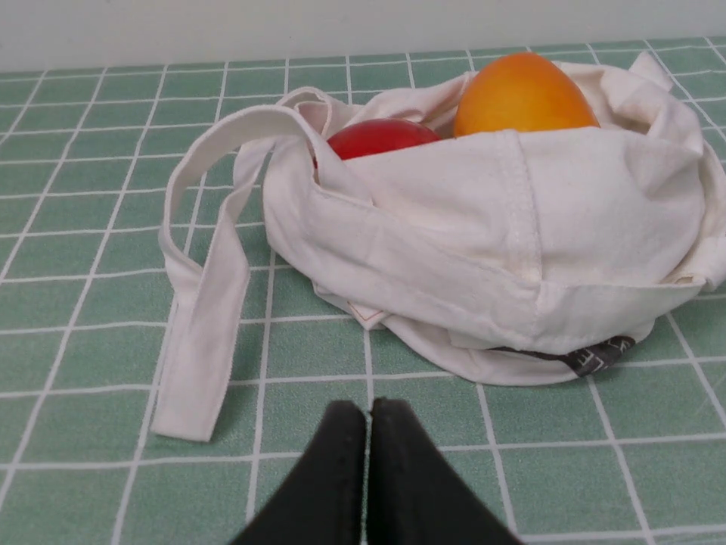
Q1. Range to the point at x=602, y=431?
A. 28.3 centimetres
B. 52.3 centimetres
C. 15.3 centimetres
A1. A

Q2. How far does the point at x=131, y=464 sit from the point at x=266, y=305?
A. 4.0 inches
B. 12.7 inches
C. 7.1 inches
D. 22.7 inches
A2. A

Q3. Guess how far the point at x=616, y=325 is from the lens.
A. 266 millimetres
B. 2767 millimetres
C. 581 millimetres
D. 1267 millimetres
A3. A

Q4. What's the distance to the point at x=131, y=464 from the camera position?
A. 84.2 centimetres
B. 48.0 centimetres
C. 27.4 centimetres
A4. C

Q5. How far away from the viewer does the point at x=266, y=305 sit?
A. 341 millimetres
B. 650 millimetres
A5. A

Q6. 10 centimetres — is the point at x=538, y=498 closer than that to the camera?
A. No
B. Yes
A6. A

